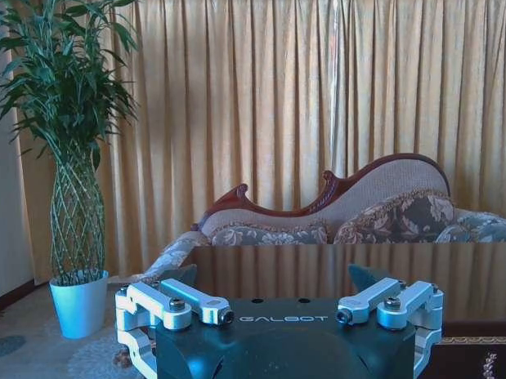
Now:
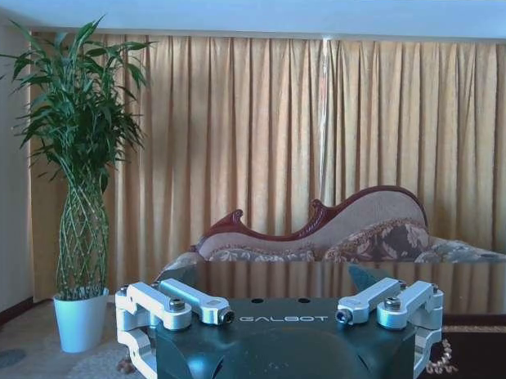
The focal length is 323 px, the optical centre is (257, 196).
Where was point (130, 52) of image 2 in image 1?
[117, 10]
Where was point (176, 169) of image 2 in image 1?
[174, 142]
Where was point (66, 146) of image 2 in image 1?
[50, 119]
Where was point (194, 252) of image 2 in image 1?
[197, 231]
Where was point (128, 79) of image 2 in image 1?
[117, 42]
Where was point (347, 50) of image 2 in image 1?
[359, 1]
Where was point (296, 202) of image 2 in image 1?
[305, 174]
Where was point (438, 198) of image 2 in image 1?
[459, 166]
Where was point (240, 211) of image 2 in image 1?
[245, 186]
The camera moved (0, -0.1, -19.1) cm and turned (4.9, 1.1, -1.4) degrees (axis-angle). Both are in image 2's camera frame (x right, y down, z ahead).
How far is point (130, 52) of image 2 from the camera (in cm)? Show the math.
Match in image 1: (117, 10)
Lens distortion: small
Corrected for the turn = (117, 10) rotated by (-4.9, -1.1, 1.4) degrees = (120, 41)
Parallax in y = 41 - 52 = -11 px
Pixels from centre = 41 - 196 = -155 px
Depth = (focal length * move down - pixels from centre * move ahead) / parallax = (323 * (-0.1) - (-155) * (-19.1)) / (-11) = (-32.3 - 2960.5) / (-11) = -2992.8 / (-11) = 272.1 cm
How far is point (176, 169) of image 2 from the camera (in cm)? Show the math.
Match in image 1: (174, 142)
Lens distortion: small
Corrected for the turn = (174, 142) rotated by (-4.9, -1.1, 1.4) degrees = (169, 168)
Parallax in x = 169 - 176 = -7 px, too small to triangulate
Depth by eye ≈ 280.3 cm
